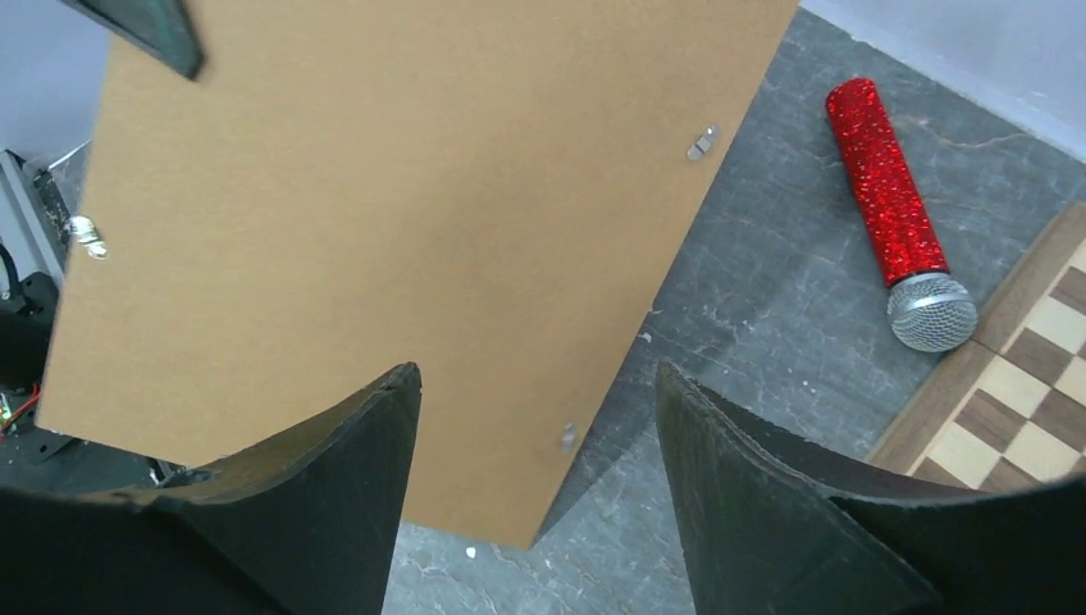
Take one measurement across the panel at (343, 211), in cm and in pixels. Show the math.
Real size ~ 30.0 cm
Endpoints: (88, 161), (665, 275)
Apparent size = sqrt((665 - 88)**2 + (275 - 161)**2) = 588 px
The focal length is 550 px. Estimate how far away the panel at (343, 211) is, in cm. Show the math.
Distance = focal length * real size / apparent size = 550 * 30.0 / 588 = 28.1 cm
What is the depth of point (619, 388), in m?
0.419
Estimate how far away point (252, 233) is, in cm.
28.8
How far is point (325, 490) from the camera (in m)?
0.081
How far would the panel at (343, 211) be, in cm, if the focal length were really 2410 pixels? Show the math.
Distance = focal length * real size / apparent size = 2410 * 30.0 / 588 = 123.0 cm
